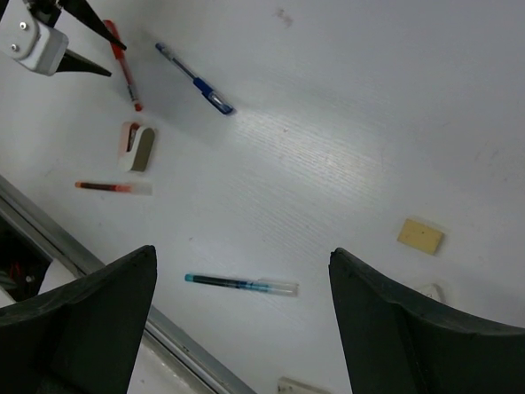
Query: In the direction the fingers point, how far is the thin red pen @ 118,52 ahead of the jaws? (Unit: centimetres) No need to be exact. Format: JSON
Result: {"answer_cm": 39}
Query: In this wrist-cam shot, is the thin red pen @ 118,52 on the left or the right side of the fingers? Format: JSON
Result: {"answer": "left"}
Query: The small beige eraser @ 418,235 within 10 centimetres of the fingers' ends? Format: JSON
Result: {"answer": false}
